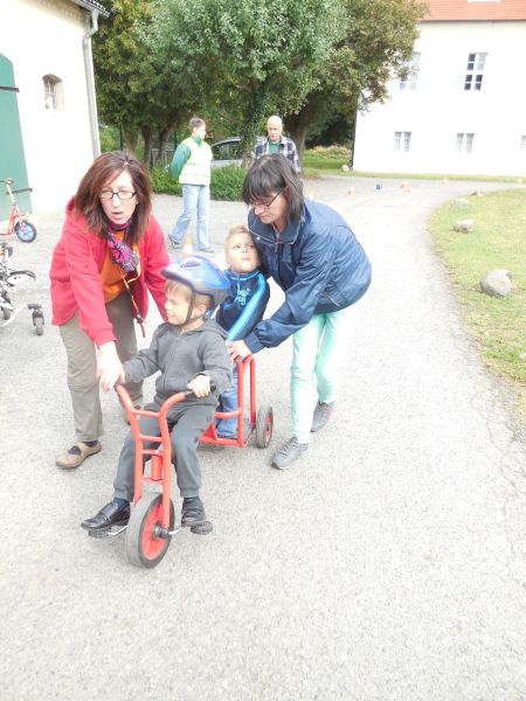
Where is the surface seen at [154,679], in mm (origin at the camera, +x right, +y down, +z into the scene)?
(-397, 1208, 2115)

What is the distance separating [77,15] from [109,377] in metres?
14.5

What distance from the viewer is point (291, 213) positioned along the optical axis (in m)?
2.86

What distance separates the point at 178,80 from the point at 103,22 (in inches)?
177

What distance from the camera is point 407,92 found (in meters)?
34.1

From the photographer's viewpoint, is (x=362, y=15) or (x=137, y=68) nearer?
(x=137, y=68)

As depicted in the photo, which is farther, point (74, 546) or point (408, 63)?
point (408, 63)

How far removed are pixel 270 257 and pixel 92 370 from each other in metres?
1.22

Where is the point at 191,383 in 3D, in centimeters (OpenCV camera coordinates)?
(-31, 14, 251)

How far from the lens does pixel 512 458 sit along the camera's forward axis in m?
3.70

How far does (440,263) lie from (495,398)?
535cm

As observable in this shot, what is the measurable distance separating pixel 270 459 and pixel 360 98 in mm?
27820

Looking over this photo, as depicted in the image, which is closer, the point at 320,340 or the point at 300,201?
the point at 300,201

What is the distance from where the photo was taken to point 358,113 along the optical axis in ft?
114

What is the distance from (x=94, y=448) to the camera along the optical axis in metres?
3.61

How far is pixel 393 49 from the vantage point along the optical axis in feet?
82.4

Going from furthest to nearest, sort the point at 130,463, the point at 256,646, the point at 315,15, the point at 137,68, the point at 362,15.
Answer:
the point at 362,15
the point at 137,68
the point at 315,15
the point at 130,463
the point at 256,646

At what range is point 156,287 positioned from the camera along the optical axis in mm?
3422

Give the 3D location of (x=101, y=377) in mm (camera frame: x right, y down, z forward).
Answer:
(-750, 127, 2668)

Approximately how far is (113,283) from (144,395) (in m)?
1.35

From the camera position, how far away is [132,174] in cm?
285

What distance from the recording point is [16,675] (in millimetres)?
2109

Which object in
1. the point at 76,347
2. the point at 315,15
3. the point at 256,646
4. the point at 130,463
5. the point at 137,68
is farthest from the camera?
the point at 137,68
